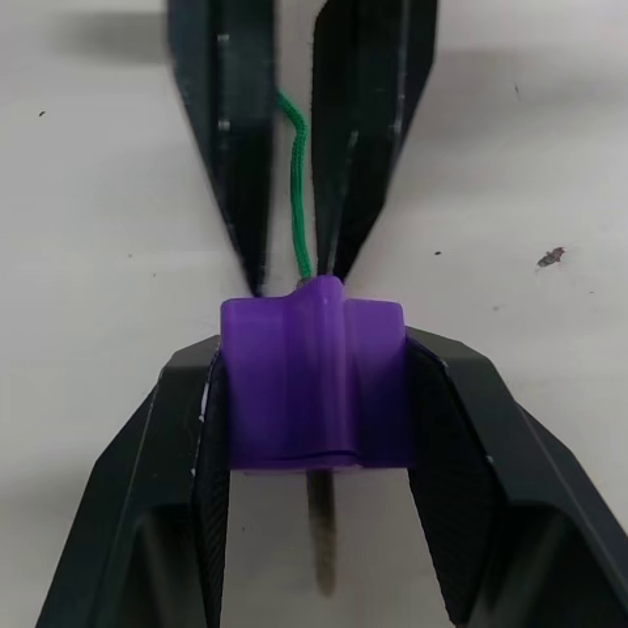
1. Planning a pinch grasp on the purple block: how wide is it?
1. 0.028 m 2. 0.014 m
1.
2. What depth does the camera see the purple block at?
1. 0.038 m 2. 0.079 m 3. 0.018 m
2.
